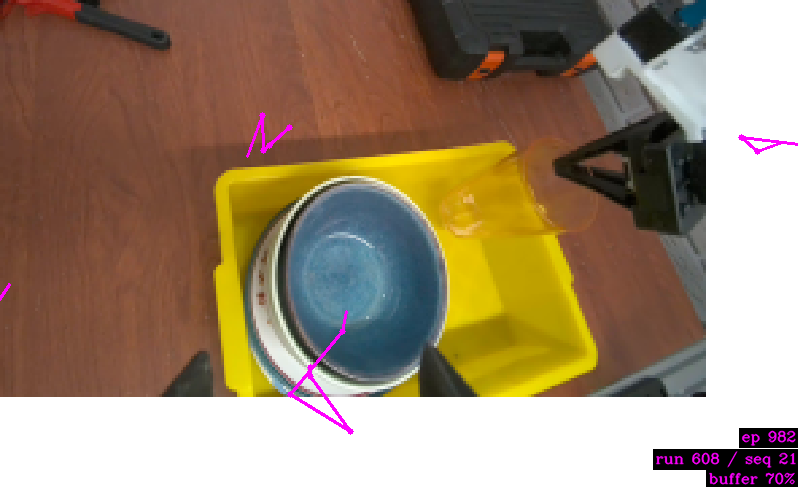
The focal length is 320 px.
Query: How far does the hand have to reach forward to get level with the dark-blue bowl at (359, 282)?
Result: about 17.3 cm
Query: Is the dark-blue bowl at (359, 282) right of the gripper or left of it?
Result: right
